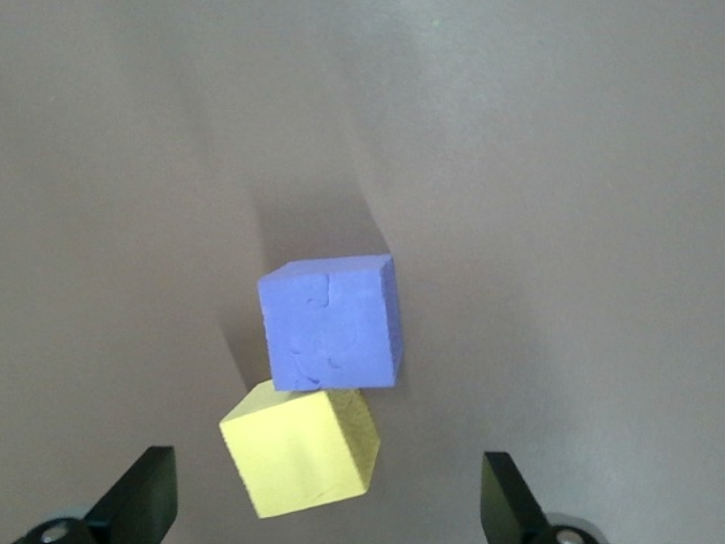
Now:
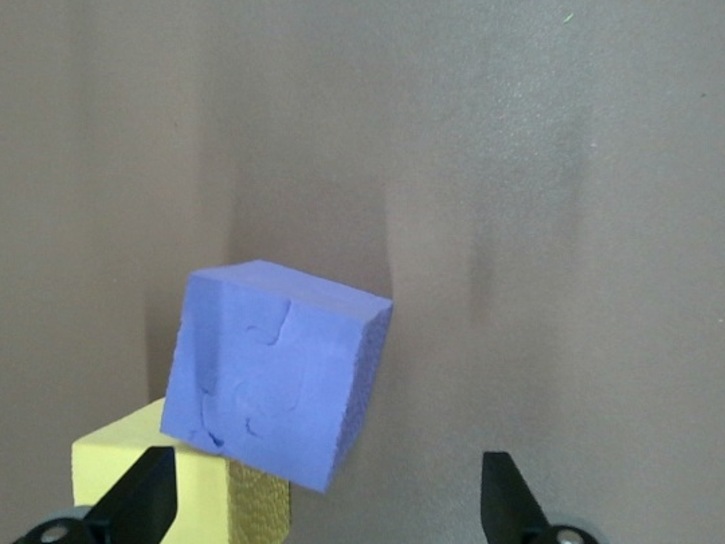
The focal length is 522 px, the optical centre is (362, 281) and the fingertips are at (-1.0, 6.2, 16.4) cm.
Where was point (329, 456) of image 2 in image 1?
[389, 361]
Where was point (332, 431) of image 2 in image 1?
[385, 345]
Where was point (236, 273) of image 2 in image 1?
[284, 271]
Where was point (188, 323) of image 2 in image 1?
[268, 313]
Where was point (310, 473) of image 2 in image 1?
[381, 377]
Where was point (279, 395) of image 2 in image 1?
[343, 335]
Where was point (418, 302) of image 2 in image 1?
[408, 248]
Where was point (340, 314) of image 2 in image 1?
[362, 270]
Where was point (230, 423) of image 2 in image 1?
[318, 366]
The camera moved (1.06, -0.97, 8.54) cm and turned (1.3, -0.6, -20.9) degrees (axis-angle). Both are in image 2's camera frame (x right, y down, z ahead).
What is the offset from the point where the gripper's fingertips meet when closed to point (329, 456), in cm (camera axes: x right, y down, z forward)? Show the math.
Same point in image 1: (389, 361)
Lens distortion: small
Corrected for the turn = (389, 361) rotated by (-1.3, 0.6, 20.9) degrees = (362, 378)
Disparity in y = 378 − 456 = -78 px
Pixels from centre = 378 − 281 = 97 px
Depth = (focal length × move down − pixels from centre × move ahead) / disparity = (522 × (-0.97) − 97 × 8.54) / (-78) = (-506.34 − 828.38) / (-78) = -1334.72 / (-78) = 17.1 cm
Right of the camera = (x − centre x) × depth / focal length = (329 − 362) × 17.1 / 522 = -1.1 cm
Down from the camera = (y − centre y) × depth / focal length = (456 − 281) × 17.1 / 522 = 5.7 cm
Offset = (right, down, depth) − fingertips = (-1.1, 5.7, 17.1) − (-1.0, 6.2, 16.4) = (-0.1, -0.5, 0.7) cm
Would the fingertips close on that exact spot? maybe
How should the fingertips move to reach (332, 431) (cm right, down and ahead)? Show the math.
Same point in image 1: (385, 345)
Lens distortion: small
Corrected for the turn = (385, 345) rotated by (-1.3, 0.6, 20.9) degrees = (364, 362)
Disparity in y = 362 − 431 = -69 px
Pixels from centre = 362 − 281 = 81 px
Depth = (focal length × move down − pixels from centre × move ahead) / disparity = (522 × (-0.97) − 81 × 8.54) / (-69) = (-506.34 − 691.74) / (-69) = -1198.08 / (-69) = 17.4 cm
Right of the camera = (x − centre x) × depth / focal length = (332 − 362) × 17.4 / 522 = -1.0 cm
Down from the camera = (y − centre y) × depth / focal length = (431 − 281) × 17.4 / 522 = 5.0 cm
Offset = (right, down, depth) − fingertips = (-1.0, 5.0, 17.4) − (-1.0, 6.2, 16.4) = (0.0, -1.2, 1.0) cm
Would the fingertips close on that exact spot? maybe
